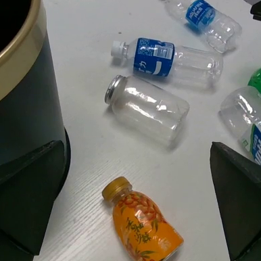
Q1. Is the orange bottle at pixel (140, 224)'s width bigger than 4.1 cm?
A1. yes

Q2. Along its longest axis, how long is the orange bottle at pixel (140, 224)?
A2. Probably 11.6 cm.

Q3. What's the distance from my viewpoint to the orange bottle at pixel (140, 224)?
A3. It's 31.5 cm away.

